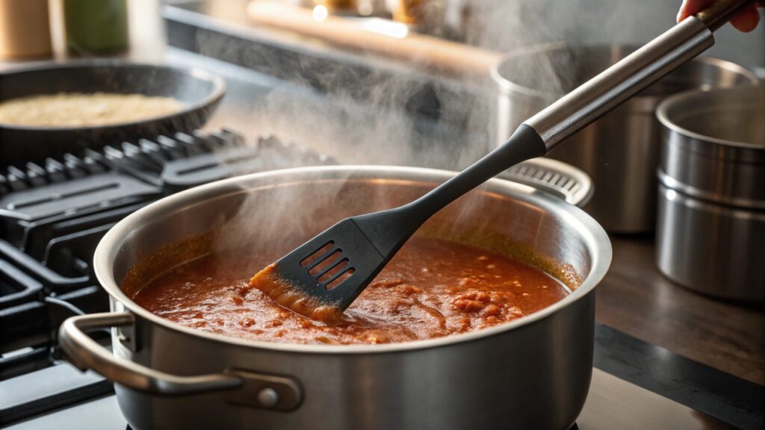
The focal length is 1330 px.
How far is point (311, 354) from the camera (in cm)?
62.9
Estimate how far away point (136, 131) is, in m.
1.158
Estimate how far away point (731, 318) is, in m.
0.934
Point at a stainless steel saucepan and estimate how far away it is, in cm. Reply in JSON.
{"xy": [350, 372], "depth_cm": 63.4}
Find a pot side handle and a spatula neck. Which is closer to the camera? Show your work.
Pot side handle: pixel (170, 383), depth ≈ 62.9 cm
Spatula neck: pixel (444, 193), depth ≈ 77.6 cm
Compare the depths: 62.9 < 77.6
Closer: pot side handle
